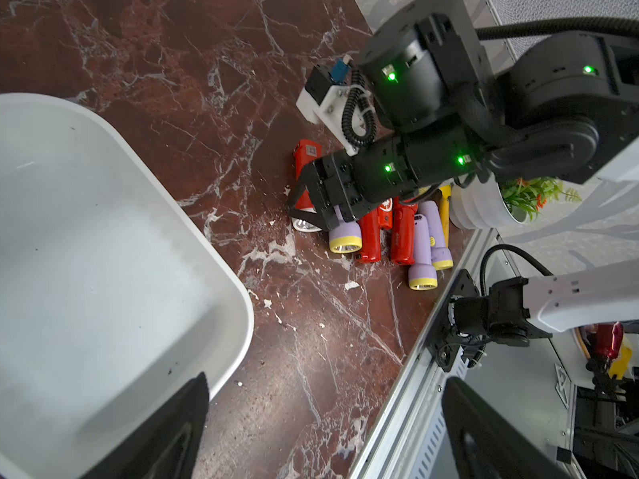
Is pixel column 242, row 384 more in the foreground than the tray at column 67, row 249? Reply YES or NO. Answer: NO
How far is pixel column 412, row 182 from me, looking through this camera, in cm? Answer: 24.2 cm
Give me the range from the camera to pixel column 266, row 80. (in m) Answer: 0.390 m
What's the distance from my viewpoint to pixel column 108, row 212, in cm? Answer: 25.4 cm
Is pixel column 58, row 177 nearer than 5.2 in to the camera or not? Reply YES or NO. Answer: NO
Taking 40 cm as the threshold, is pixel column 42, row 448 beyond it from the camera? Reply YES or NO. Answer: NO
